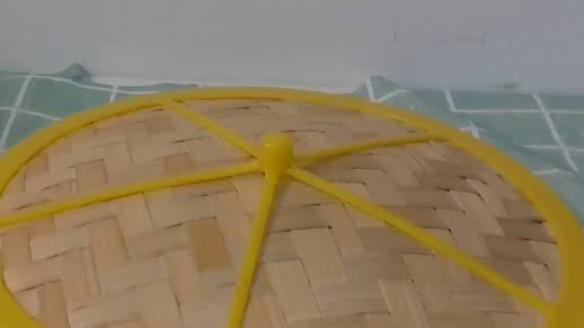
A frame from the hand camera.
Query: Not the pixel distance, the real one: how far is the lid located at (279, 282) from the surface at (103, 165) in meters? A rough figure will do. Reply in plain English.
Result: Around 0.11 m.
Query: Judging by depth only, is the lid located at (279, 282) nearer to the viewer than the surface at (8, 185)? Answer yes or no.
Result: yes
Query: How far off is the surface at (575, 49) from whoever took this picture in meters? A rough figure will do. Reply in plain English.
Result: About 0.59 m from the camera.
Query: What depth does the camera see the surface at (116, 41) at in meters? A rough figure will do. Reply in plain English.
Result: I'd estimate 0.57 m.
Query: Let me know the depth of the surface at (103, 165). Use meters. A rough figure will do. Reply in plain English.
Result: Estimated at 0.44 m.
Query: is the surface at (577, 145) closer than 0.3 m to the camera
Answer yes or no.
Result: no
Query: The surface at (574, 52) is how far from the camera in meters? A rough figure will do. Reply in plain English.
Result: It's 0.59 m away.
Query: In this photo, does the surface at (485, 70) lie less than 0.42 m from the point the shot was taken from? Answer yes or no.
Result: no
